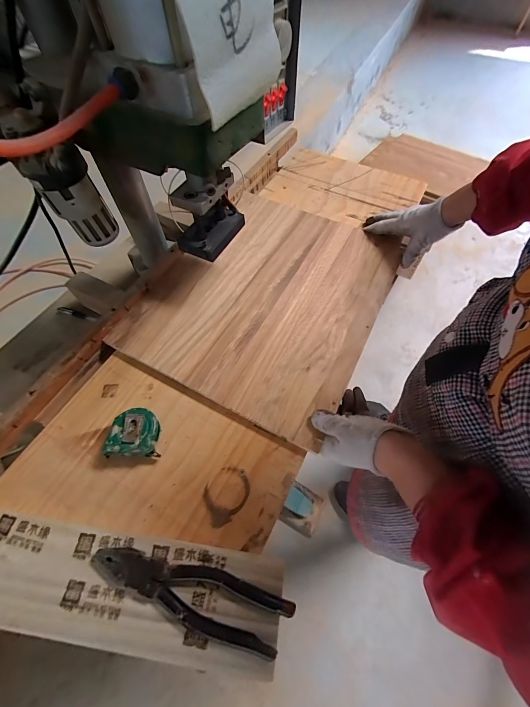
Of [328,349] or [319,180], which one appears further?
[319,180]

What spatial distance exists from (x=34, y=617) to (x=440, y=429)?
44.2 centimetres

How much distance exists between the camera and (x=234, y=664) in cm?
29.8

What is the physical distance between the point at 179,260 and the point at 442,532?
0.509 m

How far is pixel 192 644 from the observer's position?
0.304 metres

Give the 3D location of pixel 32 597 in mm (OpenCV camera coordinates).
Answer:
(-227, 237, 325)

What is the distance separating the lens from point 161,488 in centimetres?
38.4

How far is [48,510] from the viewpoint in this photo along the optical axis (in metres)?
0.374

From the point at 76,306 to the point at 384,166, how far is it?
3.815ft

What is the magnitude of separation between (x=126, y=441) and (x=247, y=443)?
145 millimetres

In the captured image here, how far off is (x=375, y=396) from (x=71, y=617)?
115.8 cm

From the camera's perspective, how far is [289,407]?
41.1 cm

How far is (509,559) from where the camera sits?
0.752 feet

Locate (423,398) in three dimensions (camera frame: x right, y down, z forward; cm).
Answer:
(19.1, 5.3, 37.0)

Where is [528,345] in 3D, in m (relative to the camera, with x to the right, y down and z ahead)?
(0.177, -0.006, 0.202)

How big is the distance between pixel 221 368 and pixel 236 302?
0.388 feet

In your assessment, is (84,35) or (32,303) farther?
(32,303)

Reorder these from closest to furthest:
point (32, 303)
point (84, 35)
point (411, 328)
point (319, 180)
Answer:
point (84, 35), point (319, 180), point (32, 303), point (411, 328)

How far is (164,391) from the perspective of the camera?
44.3 cm

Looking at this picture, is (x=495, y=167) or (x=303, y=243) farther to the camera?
(x=303, y=243)

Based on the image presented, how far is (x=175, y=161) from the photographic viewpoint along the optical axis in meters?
0.312

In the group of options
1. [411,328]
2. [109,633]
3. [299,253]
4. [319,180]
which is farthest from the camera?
[411,328]

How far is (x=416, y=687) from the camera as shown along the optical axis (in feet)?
2.723
